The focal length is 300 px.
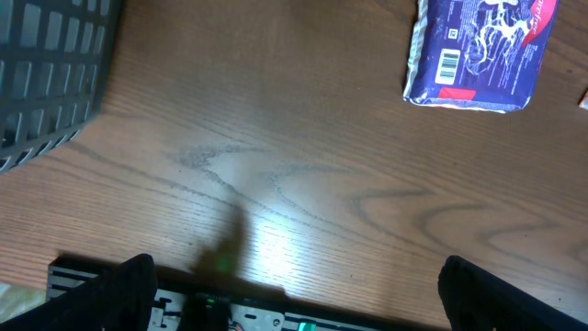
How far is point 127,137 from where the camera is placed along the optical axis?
1.135 ft

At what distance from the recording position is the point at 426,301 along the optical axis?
439 mm

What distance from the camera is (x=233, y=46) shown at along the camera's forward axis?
329 mm

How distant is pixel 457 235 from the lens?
1.352 ft

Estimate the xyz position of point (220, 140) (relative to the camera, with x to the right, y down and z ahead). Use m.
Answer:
(-0.089, -0.031, 0.354)

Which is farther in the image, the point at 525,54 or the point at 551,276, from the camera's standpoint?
the point at 551,276

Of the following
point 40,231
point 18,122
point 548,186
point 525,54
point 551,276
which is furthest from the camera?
point 551,276

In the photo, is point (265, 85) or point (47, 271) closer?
point (265, 85)

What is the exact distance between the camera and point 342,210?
0.389 m

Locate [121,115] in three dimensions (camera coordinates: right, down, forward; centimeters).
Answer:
(-19.9, -5.8, 33.9)

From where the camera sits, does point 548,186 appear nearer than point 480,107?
No

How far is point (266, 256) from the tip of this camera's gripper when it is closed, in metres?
0.318

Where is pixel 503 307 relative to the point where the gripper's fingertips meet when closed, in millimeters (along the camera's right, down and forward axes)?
(49, -1, -27)

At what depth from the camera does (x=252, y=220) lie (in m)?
0.384

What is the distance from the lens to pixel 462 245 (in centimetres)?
41.7

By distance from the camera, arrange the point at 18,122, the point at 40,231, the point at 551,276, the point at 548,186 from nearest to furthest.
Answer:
the point at 18,122
the point at 40,231
the point at 548,186
the point at 551,276

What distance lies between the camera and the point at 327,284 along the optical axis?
0.417m

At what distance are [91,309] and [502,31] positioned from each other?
0.381m

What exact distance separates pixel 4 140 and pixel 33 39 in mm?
70

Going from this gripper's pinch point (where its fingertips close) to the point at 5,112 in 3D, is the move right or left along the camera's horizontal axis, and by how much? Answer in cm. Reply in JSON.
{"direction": "left", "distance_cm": 18.7}

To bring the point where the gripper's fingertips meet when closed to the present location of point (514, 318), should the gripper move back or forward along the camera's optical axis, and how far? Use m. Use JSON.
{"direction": "back", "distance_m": 0.031}

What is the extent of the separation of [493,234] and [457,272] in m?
0.408

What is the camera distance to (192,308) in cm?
38.4

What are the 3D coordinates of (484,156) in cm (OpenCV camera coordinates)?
(24.4, -1.2, 38.3)

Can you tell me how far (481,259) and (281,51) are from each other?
39.8 centimetres

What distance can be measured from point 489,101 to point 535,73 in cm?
5.3

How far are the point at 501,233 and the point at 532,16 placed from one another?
10.94 inches
